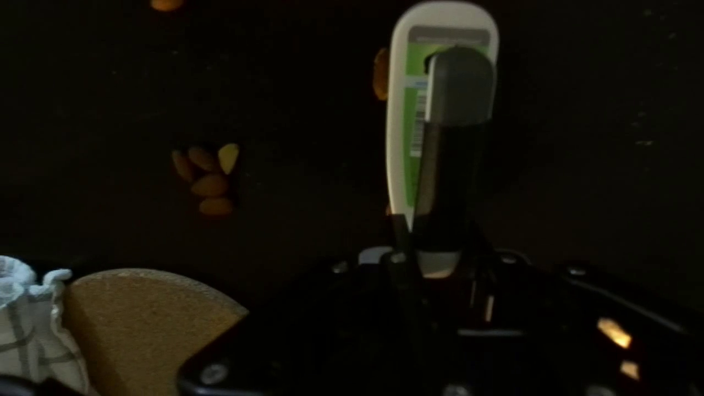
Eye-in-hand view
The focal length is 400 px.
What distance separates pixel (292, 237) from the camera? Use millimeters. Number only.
216
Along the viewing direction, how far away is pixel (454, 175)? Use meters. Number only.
0.135
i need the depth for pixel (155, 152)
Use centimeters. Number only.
20.7
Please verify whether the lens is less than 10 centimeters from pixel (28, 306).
nope
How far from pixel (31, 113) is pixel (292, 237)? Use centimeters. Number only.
14.7
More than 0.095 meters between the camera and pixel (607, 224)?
yep
